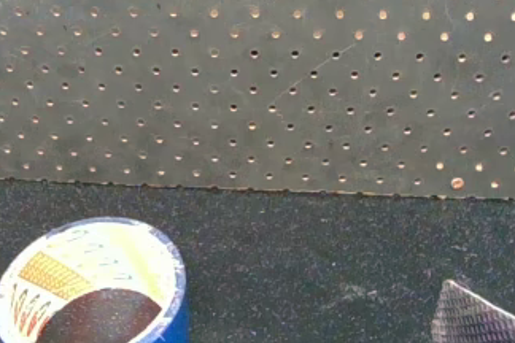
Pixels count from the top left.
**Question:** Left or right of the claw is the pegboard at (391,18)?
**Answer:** I'm going with right.

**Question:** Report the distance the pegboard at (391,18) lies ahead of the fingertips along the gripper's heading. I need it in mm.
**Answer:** Approximately 240 millimetres.

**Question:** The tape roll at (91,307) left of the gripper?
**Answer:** yes

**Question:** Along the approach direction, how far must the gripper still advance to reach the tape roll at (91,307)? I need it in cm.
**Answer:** Something like 13.4 centimetres.

